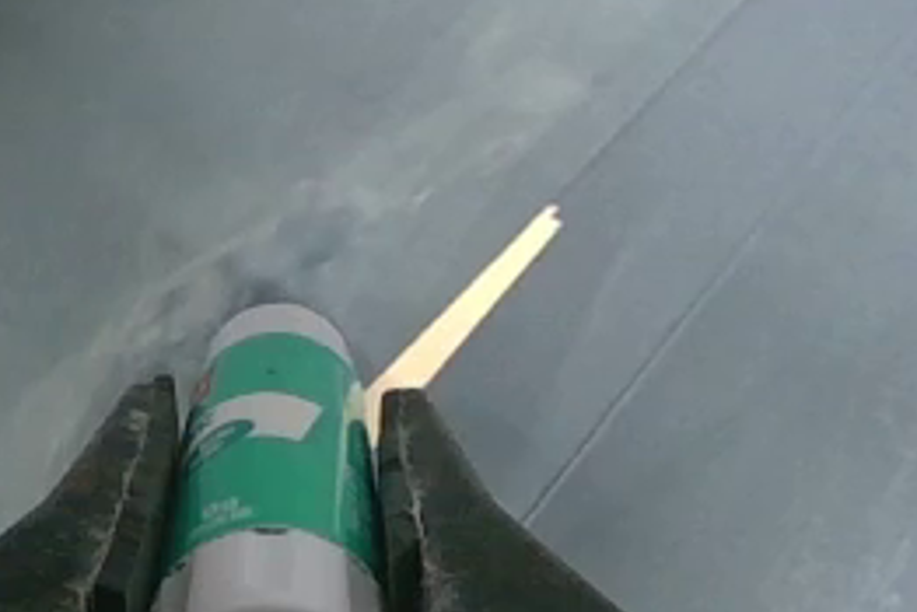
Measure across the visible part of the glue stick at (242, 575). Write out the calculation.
Physical span ≈ 1.7 cm
Edge pixels: (162, 575), (379, 575)
Span in pixels = 379 - 162 = 217 px
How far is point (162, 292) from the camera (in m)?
0.168
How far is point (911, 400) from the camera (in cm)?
17.3
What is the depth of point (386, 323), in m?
0.169
